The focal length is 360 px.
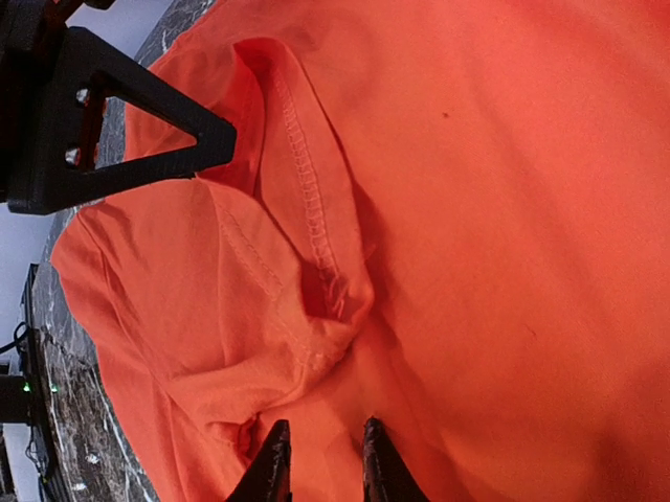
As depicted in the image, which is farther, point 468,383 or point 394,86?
point 394,86

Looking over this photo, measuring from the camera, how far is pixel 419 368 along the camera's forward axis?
0.309 ft

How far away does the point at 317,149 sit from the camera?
0.13 metres

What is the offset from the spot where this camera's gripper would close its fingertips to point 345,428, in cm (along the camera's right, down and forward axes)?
(0.6, 0.3, 0.9)

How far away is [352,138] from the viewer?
4.74 inches

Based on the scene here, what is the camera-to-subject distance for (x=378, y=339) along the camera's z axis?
10.2cm

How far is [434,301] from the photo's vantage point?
3.77 inches

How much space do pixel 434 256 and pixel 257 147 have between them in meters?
0.09

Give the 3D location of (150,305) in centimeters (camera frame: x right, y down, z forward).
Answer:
(-8.8, 2.7, 16.5)

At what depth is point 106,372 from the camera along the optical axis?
7.10 inches

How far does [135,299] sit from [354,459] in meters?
0.14

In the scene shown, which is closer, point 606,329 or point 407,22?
point 606,329

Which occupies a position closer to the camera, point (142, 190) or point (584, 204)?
point (584, 204)

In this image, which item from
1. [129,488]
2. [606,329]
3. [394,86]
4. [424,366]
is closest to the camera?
[606,329]

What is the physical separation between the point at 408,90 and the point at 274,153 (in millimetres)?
58

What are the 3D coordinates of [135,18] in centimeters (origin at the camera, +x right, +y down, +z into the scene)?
(-21.0, -25.9, 30.0)

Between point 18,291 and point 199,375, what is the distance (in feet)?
1.88

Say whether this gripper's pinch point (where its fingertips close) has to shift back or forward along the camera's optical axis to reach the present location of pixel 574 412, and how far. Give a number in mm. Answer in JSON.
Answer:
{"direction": "back", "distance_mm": 25}

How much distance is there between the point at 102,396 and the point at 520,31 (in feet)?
1.02

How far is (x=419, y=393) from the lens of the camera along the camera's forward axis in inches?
3.65

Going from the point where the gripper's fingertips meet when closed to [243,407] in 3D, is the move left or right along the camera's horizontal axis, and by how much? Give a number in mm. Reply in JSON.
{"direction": "left", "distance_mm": 30}

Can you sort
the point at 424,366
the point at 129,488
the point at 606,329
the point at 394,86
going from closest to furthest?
the point at 606,329
the point at 424,366
the point at 394,86
the point at 129,488

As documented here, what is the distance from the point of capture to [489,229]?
0.297 ft

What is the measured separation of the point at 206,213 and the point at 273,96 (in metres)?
0.06

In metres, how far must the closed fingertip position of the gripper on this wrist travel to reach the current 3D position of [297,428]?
0.02

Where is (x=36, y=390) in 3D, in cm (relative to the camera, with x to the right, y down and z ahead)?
(-35.5, 17.0, 31.7)

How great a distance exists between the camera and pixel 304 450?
0.11 meters
